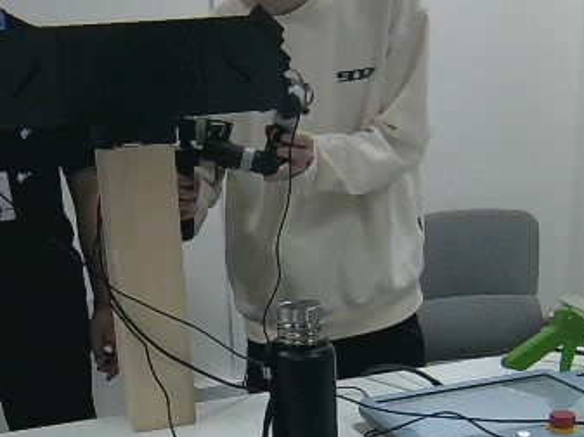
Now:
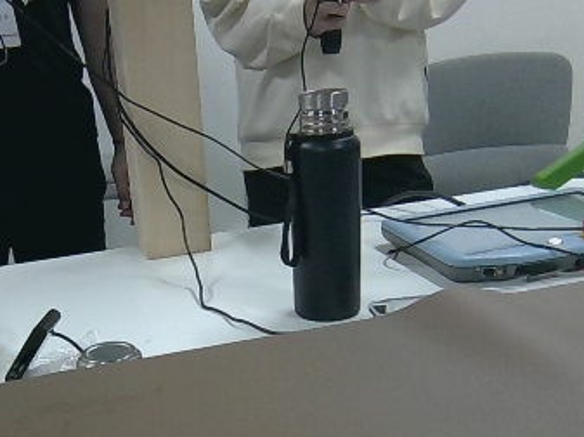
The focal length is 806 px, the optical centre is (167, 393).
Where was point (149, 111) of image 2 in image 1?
[137, 302]
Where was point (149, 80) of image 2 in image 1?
[138, 270]
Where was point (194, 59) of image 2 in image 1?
[180, 251]
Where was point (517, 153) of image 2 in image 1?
[490, 303]
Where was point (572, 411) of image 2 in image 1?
out of view
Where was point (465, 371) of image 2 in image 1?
out of view
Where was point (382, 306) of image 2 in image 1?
out of view
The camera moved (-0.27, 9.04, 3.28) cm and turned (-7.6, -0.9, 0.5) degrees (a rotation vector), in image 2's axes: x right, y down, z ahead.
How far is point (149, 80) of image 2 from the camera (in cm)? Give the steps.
Same point in image 1: (138, 270)
Lens distortion: small
With the camera's turn undone = (138, 270) rotated by (7.6, 0.9, -0.5) degrees = (148, 158)
Disparity in y = 158 - 80 = 78 px
Pixels from centre = 158 - 393 = -235 px
Depth = (focal length · move down - pixels from centre · move ahead) / disparity = (806 · 9.04 - (-235) · 3.28) / 78 = (7286.24 - (-770.8)) / 78 = 8057.04 / 78 = 103.3 cm
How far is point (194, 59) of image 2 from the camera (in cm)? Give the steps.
Same point in image 1: (180, 251)
Lens distortion: small
With the camera's turn undone = (180, 251) rotated by (7.6, 0.9, -0.5) degrees = (192, 137)
Disparity in y = 137 - 59 = 78 px
Pixels from centre = 137 - 393 = -256 px
Depth = (focal length · move down - pixels from centre · move ahead) / disparity = (806 · 9.04 - (-256) · 3.28) / 78 = (7286.24 - (-839.68)) / 78 = 8125.92 / 78 = 104.2 cm
